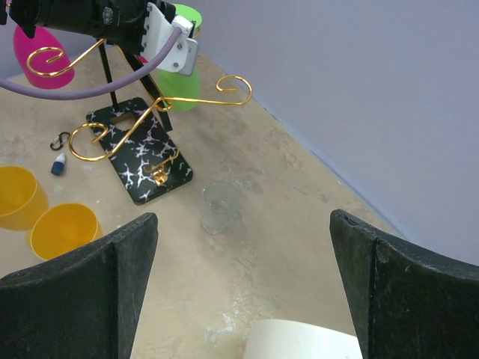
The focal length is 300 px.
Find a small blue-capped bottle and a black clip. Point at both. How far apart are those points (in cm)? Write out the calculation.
Small blue-capped bottle: at (58, 164), depth ≈ 59.8 cm
Black clip: at (58, 140), depth ≈ 64.4 cm
Gap across the image ≈ 6.5 cm
Depth gap = 64.4 − 59.8 = 4.6 cm
Distance = √(gap across the image² + depth gap²) = √(6.5² + 4.6²) = 8.0 cm
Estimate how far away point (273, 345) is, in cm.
34.0
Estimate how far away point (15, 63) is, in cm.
72.5
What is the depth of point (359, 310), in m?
0.11
